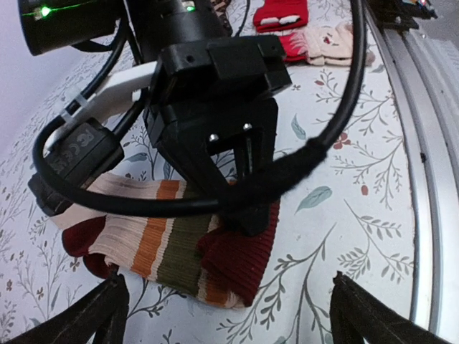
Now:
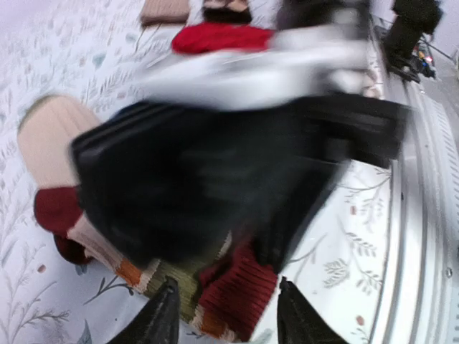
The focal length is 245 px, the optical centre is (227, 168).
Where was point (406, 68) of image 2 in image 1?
[398, 18]
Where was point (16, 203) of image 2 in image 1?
[57, 256]
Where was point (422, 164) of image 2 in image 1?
[442, 113]
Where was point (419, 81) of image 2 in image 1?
[417, 26]
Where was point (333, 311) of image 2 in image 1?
hidden
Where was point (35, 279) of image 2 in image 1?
hidden
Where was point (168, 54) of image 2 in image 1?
hidden
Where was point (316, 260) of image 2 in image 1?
[327, 255]
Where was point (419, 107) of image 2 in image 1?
[425, 53]
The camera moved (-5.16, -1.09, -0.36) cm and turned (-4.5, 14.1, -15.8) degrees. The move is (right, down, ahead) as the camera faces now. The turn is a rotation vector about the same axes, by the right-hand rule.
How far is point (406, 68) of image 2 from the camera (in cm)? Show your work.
Match in image 1: (398, 18)
Lens distortion: too large to triangulate
Depth ~ 30.7 cm
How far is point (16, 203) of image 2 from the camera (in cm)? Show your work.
Match in image 1: (57, 256)
Lens distortion: too large to triangulate
Depth ~ 15.6 cm
